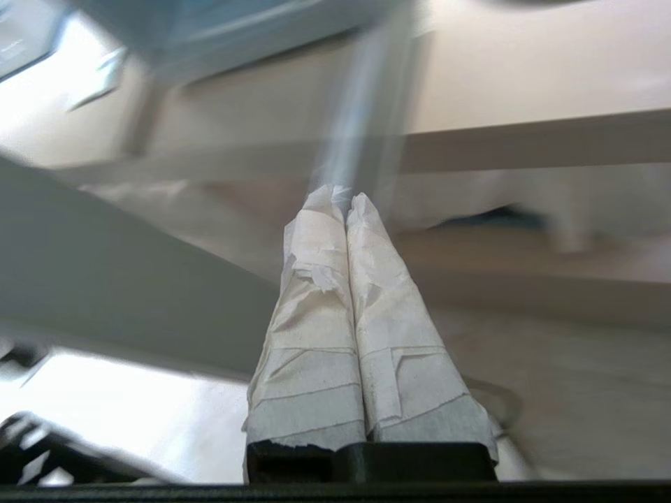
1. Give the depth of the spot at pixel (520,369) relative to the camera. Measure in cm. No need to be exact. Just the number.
115
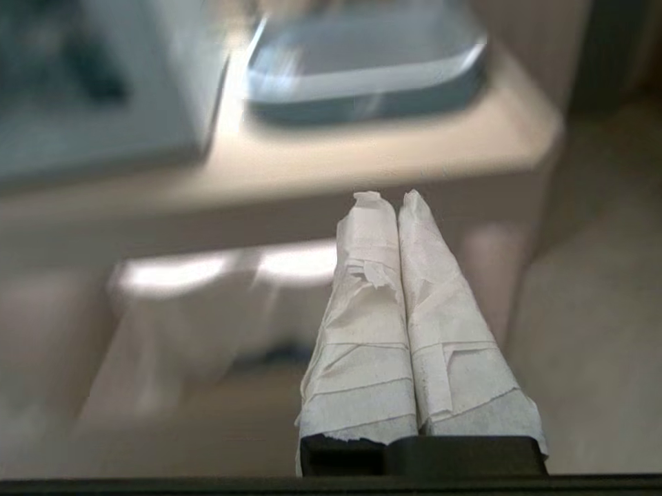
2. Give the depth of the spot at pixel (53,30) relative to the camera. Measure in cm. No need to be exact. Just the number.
49
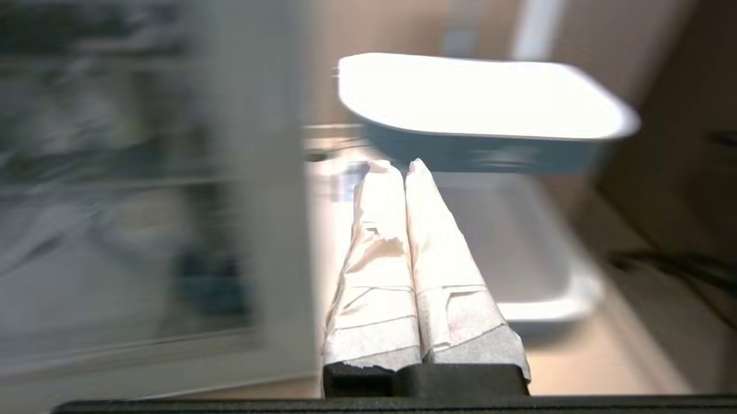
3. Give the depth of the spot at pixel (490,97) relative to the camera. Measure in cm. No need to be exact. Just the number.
57
